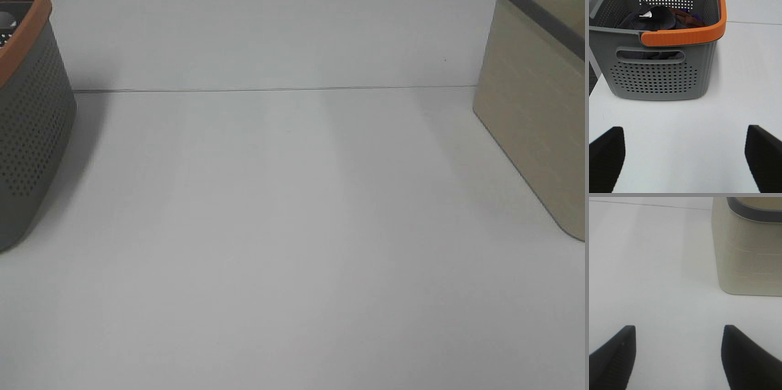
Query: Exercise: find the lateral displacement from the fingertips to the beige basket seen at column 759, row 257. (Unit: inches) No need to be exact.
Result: Right: 6 inches.
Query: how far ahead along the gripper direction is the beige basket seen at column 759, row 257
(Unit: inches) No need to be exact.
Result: 10 inches.
